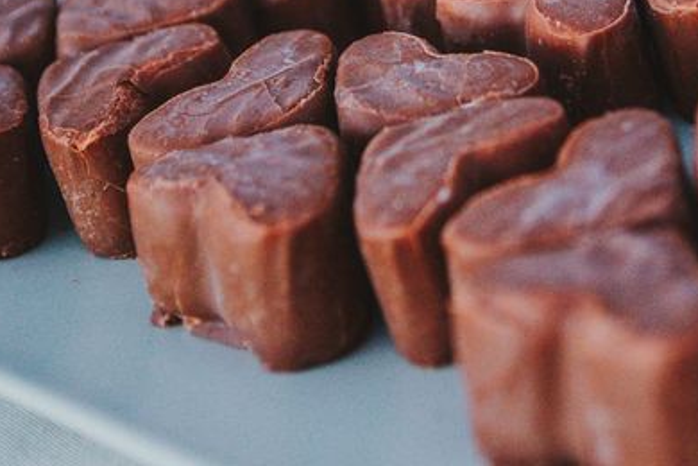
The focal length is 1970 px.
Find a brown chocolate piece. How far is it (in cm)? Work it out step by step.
Pixel: (432, 196)
Endpoints: (387, 327), (496, 101)
Span in the image = sqrt((496 - 387)^2 + (327 - 101)^2) = 251 px
Real span: about 3.2 cm
Depth = focal length * real span / span in the image = 1970 * 3.2 / 251 = 25.1 cm
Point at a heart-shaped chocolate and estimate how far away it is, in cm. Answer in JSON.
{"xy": [557, 24], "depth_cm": 27.1}
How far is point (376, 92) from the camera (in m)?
0.268
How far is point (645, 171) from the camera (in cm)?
24.1
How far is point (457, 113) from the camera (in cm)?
25.8
